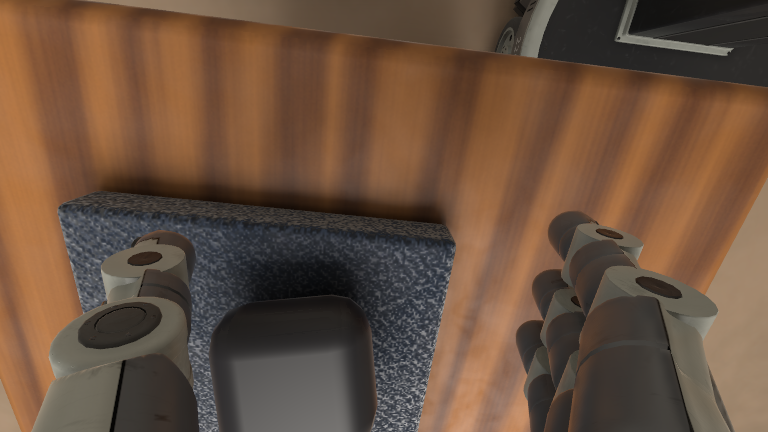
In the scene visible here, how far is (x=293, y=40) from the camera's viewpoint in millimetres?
192

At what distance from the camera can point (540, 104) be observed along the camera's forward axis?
8.09 inches

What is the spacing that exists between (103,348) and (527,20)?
0.836 meters

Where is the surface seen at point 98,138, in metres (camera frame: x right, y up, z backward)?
(-0.181, 0.049, -0.208)

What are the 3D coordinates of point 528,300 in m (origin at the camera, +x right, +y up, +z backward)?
(0.113, -0.066, -0.257)

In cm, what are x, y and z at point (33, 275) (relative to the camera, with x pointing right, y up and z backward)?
(-25.9, -4.4, -24.2)

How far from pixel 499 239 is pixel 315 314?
141mm

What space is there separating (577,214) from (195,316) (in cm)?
23.1

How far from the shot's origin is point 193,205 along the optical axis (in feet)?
0.688

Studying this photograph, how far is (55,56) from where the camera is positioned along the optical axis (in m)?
0.192

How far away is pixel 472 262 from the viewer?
0.802 ft

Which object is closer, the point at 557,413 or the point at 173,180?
the point at 557,413

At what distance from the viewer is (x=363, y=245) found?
200 mm

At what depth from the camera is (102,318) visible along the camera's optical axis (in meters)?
0.087

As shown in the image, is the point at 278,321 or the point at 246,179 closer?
the point at 278,321

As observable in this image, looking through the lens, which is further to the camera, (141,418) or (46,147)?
(46,147)

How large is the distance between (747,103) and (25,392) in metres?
0.588

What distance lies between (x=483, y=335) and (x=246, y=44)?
0.267 metres

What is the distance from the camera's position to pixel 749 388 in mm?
1377

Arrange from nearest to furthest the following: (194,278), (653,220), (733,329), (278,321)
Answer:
(278,321), (194,278), (653,220), (733,329)

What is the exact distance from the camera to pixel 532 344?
15.7cm

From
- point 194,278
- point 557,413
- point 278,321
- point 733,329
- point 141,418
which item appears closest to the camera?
point 141,418

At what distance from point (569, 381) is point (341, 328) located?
0.107m
